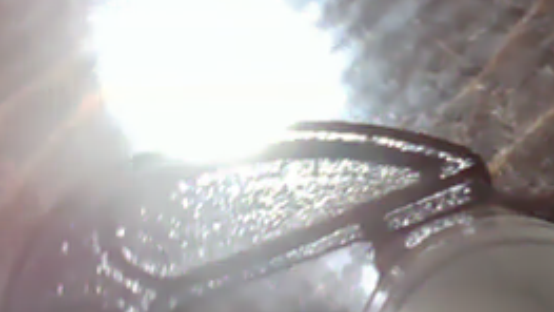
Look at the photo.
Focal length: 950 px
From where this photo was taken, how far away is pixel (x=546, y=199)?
Approx. 26.4 cm

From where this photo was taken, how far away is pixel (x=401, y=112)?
Approx. 26.6 cm

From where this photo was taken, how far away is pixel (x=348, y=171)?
Approx. 25.0 cm

